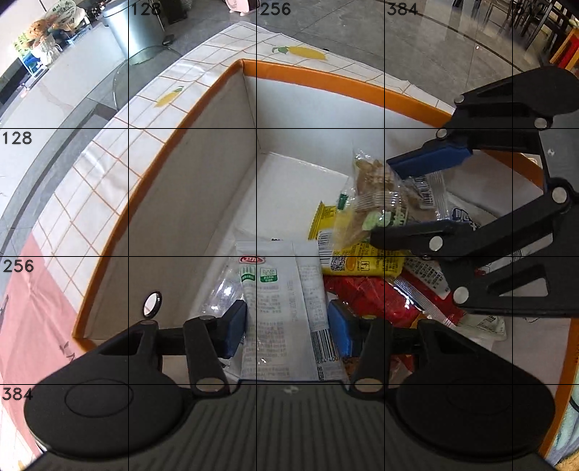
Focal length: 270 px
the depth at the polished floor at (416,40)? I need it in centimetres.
100.5 cm
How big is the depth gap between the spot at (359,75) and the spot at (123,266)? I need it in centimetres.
14.7 cm
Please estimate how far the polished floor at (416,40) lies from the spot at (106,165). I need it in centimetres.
150.5 cm
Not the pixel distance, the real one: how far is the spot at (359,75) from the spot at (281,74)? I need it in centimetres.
16.5 cm
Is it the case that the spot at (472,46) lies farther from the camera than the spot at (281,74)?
Yes
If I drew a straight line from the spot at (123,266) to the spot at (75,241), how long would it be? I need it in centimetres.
17.5 cm
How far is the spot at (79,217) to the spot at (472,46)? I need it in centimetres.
197.0 cm
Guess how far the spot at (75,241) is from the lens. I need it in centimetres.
23.4 cm
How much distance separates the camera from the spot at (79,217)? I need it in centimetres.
24.4 cm
